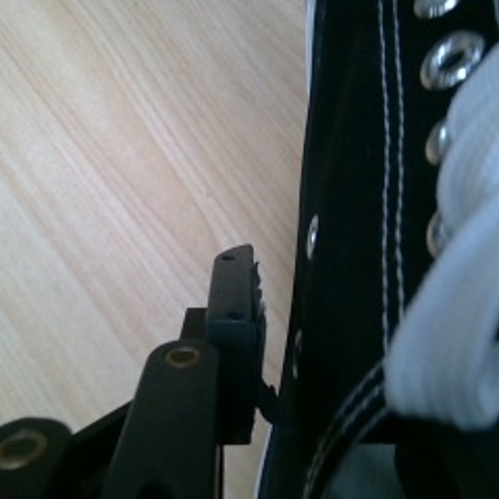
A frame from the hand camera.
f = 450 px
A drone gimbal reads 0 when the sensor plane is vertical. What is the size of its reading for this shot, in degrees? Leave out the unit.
81
